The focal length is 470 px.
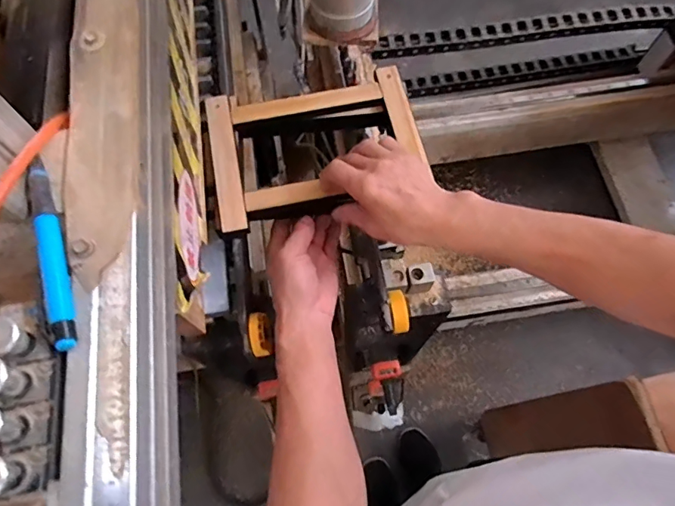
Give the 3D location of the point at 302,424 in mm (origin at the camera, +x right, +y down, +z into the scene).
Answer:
(-31, 153, 422)

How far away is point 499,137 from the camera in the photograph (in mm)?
1630

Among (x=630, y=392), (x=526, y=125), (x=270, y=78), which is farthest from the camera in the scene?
(x=526, y=125)

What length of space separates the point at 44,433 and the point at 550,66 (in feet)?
6.616

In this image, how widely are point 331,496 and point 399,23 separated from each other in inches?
90.32

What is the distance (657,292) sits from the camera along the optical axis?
364 millimetres

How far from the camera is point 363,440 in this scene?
4.630 ft

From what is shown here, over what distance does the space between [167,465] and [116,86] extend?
24.9 centimetres

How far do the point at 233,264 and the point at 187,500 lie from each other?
1.124 meters

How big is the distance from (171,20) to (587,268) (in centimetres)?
45.5

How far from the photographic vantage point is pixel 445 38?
1565 mm

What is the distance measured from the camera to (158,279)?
0.325 meters

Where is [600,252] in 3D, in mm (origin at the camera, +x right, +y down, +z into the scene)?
(214, 0, 386)

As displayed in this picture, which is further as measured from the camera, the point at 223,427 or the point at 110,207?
the point at 223,427

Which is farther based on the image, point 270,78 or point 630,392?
point 270,78

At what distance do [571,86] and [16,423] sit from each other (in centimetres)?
172.5

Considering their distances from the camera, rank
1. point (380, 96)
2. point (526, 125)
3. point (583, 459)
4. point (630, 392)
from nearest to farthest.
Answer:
1. point (583, 459)
2. point (380, 96)
3. point (630, 392)
4. point (526, 125)

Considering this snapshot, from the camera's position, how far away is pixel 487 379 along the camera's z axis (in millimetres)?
1523

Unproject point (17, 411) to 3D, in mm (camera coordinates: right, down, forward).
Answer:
(-157, 78, 232)

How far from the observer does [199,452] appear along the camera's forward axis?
143.1 centimetres

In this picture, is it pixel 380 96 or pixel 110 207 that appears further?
pixel 380 96

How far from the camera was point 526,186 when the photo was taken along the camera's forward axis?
173.1 centimetres

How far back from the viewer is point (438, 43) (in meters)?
1.551
